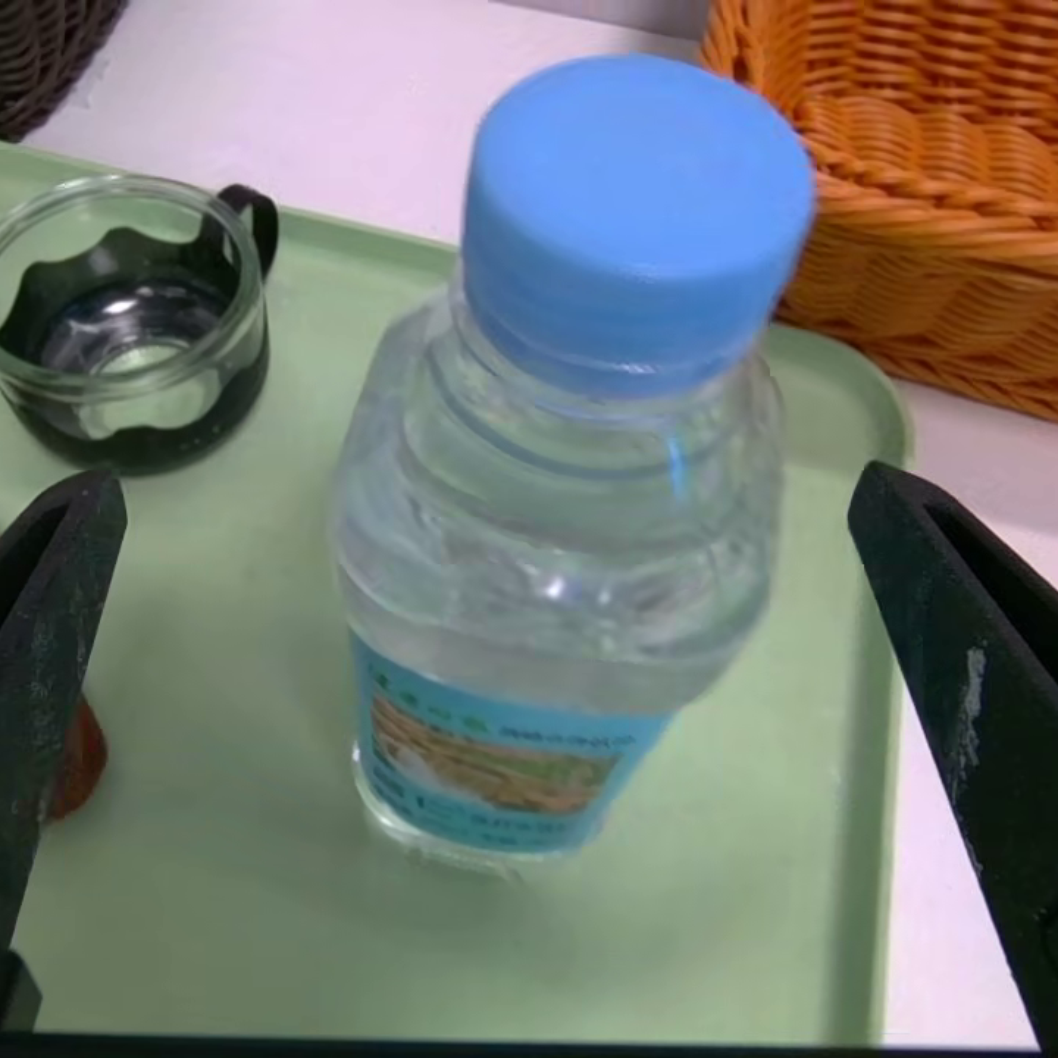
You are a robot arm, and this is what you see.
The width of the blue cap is thirty millimetres.
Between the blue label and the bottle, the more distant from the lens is the blue label.
